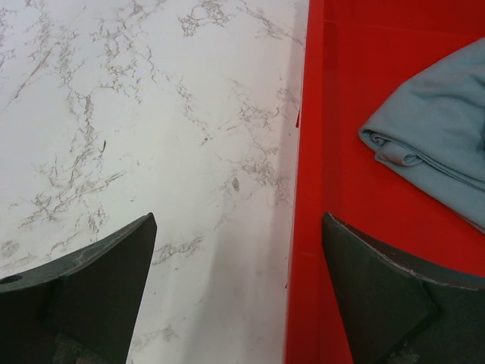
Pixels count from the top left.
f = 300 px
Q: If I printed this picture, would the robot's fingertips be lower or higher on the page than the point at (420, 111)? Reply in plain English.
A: In the picture, the robot's fingertips appear lower than the point at (420, 111).
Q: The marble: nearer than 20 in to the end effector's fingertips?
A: Yes
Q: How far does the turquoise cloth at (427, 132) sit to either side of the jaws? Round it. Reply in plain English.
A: That's 6 in right.
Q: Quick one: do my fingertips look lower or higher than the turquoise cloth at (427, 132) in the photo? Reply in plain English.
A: In the photo, the fingertips appear lower than the turquoise cloth at (427, 132).
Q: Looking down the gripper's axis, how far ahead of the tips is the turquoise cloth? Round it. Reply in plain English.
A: Something like 4 in.
